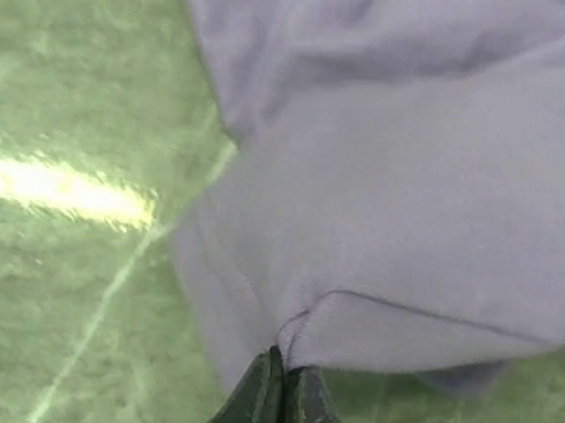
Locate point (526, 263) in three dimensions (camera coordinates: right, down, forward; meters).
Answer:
(0.072, 0.015, 0.214)

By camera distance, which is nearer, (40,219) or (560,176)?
(560,176)

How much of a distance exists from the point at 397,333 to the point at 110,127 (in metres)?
0.127

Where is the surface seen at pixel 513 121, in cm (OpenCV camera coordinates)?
(7.2, -2.8, 23.2)

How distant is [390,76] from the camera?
272 mm

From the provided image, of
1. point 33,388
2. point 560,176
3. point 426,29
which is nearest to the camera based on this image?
point 560,176

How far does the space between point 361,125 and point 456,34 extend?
5.4 cm

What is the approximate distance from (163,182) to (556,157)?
0.133 metres

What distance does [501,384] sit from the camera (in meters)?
0.280

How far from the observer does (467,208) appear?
217 millimetres

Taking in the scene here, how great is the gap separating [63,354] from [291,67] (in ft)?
0.416

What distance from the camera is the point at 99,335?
255 mm

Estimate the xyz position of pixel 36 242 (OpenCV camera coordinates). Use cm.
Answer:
(-8.3, 1.1, 25.6)

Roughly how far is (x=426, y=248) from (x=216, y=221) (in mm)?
76

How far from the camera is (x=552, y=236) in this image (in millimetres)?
218

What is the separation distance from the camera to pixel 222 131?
274 mm

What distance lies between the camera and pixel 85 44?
0.269 m

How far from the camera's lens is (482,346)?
8.32 inches

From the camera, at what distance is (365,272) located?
8.23 inches

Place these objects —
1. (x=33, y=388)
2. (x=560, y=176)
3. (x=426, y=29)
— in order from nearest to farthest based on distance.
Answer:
(x=560, y=176) < (x=33, y=388) < (x=426, y=29)

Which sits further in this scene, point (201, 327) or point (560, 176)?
point (201, 327)

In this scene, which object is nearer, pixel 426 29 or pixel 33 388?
pixel 33 388

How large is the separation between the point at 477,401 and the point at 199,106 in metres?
0.152
